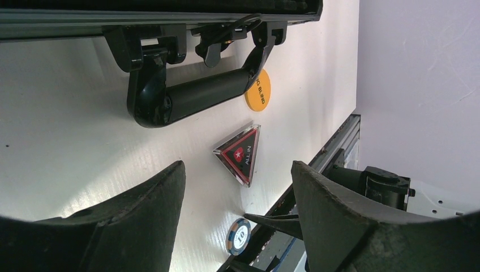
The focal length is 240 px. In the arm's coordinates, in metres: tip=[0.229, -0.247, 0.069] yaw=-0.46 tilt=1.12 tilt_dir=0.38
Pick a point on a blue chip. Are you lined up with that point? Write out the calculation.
Blue chip: at (239, 235)
Spot straight below the gripper: (172, 153)
Error right in the image ≈ 0.085 m
Error up in the image ≈ -0.109 m
Image right, in the arm's axes = (cos(yaw), sin(yaw)) = (cos(-0.46), sin(-0.46)) = (0.896, -0.444)
Image up, in the arm's axes = (-sin(yaw), cos(yaw)) = (0.444, 0.896)
Move = error right × image right + error up × image up = 0.085 × (0.896, -0.444) + (-0.109) × (0.444, 0.896) = (0.028, -0.135) m
Goal = tip + move = (0.229, -0.247) + (0.028, -0.135) = (0.257, -0.382) m
Length of the move = √(0.028² + (-0.135)²) = 0.138 m
Lined up (within 0.02 m)? 0.138 ≥ 0.02, so no
